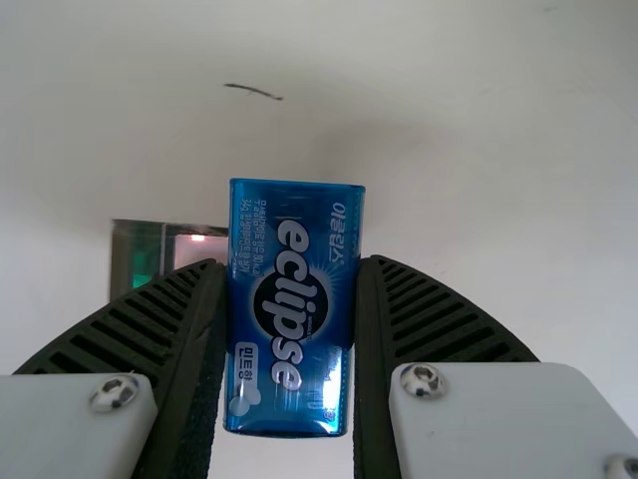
The distance from the camera to the dark-framed glassy square seen at [139, 260] is 6 inches.
Pixel [409, 329] has a depth from the camera of 4 inches.
From the lens, pixel [161, 51] is about 6 inches away.
Depth-wise, of pixel [113, 82] and the blue box seen at [292, 310], the nearer is the blue box seen at [292, 310].
The z-distance from the camera to pixel [422, 97] is 6 inches.
Of pixel [276, 248] and pixel [465, 126], the lower depth value goes to pixel [276, 248].
The scene depth at pixel [100, 76] is 6 inches.
